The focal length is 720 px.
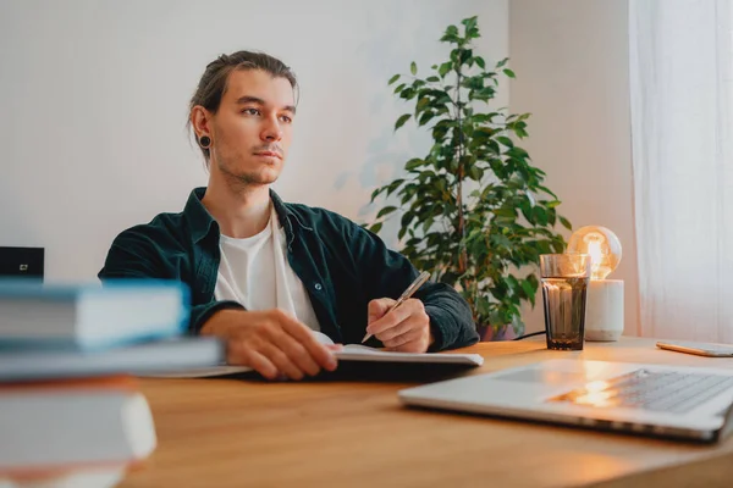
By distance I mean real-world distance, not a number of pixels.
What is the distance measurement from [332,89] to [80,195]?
115cm

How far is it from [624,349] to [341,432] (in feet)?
2.77

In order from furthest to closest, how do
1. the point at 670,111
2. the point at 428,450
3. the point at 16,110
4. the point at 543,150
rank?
the point at 543,150 > the point at 670,111 > the point at 16,110 > the point at 428,450

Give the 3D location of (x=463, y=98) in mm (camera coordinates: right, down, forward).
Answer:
(468, -704, 3477)

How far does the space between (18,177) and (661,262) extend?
2363 millimetres

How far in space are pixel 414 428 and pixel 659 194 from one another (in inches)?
99.7

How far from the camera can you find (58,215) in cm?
243

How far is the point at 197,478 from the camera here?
432 mm

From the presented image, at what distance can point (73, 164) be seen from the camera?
2.47 meters

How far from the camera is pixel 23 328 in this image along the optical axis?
0.29 metres

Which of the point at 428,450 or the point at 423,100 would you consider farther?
the point at 423,100

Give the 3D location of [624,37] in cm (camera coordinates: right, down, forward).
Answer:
(112, -90, 312)

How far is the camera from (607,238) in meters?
1.54

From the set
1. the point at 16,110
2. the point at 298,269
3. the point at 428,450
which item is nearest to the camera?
the point at 428,450

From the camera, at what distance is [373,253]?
1.79 metres

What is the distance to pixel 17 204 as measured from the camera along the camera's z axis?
7.73 feet

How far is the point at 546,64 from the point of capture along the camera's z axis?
3.46 m

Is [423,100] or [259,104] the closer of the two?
[259,104]

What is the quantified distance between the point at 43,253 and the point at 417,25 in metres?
1.93

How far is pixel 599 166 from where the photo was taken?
10.4ft

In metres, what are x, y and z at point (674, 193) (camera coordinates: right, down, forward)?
(1.19, -0.20, 2.77)

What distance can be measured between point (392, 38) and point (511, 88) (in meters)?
0.73
